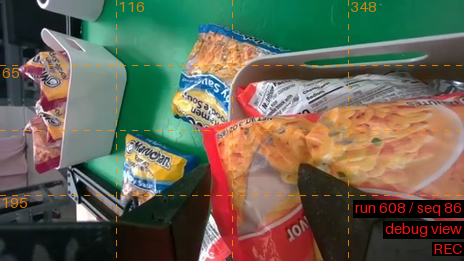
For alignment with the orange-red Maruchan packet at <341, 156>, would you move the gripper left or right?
right
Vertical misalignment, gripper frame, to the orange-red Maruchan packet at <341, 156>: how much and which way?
0.011 metres up
